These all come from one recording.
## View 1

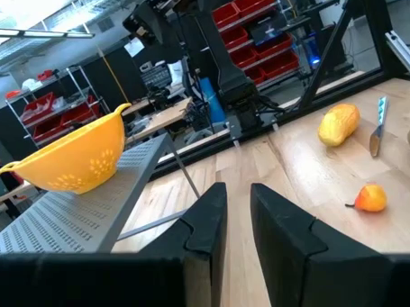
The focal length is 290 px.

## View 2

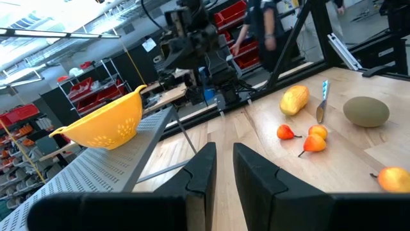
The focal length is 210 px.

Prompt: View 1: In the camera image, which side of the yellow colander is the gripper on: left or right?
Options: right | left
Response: right

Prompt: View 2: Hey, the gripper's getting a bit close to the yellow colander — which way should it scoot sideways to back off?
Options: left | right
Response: right

